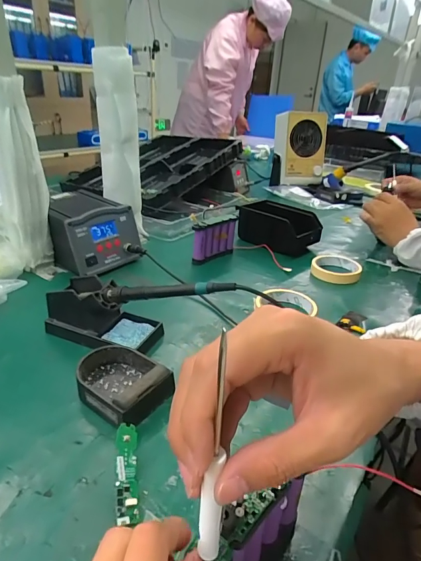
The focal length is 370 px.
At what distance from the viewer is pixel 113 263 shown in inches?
26.56

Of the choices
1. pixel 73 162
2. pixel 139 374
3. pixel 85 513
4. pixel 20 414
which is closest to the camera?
pixel 85 513

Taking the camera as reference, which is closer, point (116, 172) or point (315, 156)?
point (116, 172)

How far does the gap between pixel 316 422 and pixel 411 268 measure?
2.199 feet

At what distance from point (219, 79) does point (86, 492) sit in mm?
2081

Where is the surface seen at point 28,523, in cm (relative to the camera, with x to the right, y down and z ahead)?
(-14.6, 19.5, 29.7)

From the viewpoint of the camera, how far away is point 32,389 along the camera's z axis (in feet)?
1.375

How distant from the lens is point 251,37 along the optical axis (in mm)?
2265

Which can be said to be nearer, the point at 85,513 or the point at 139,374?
the point at 85,513

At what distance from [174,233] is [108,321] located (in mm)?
409

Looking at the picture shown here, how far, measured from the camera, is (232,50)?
209.8 cm

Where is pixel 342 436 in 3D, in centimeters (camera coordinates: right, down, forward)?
(5.8, 6.9, 16.4)

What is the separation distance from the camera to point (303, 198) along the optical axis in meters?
1.165

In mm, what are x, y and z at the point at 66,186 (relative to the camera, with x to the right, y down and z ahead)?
(-400, -262, 1027)

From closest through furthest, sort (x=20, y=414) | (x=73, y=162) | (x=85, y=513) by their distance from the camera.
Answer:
(x=85, y=513)
(x=20, y=414)
(x=73, y=162)

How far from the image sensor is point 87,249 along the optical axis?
0.639 meters

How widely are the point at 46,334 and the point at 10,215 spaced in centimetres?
22.6

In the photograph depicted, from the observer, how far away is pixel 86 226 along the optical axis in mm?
633

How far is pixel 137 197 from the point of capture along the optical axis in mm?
777

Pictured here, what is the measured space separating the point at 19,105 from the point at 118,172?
21.6 cm

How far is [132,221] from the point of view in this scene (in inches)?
27.03

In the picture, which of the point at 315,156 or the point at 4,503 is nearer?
the point at 4,503

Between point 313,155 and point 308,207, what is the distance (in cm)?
22.7
